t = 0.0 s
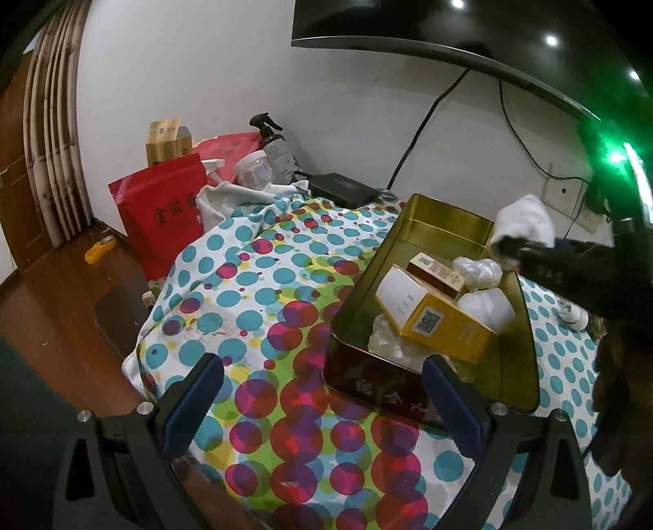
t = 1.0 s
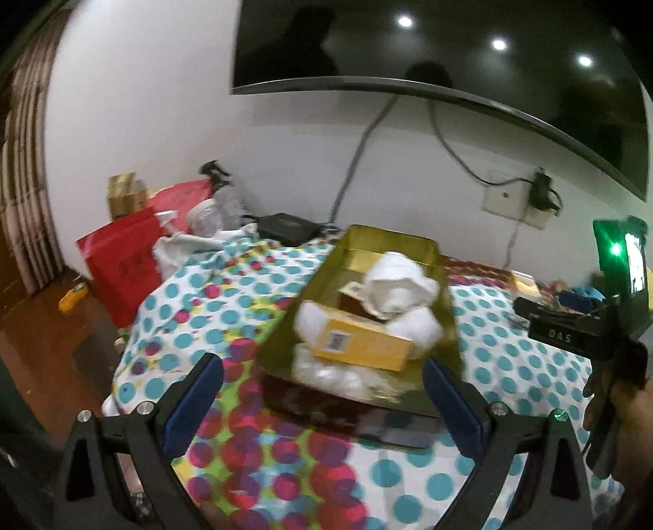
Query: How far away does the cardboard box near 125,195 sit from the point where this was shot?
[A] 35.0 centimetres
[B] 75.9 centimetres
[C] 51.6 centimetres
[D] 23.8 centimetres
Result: A
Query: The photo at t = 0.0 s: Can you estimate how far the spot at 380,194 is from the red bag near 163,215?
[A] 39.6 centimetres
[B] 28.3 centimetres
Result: A
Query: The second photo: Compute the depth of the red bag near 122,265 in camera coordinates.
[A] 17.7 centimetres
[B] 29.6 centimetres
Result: B
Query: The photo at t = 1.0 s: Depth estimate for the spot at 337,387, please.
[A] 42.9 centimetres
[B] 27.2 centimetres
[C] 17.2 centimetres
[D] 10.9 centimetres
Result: C
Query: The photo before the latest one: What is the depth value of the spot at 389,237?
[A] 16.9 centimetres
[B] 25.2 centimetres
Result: B
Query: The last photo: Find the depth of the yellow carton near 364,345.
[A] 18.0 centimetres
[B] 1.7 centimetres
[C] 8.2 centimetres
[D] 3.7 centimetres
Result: A
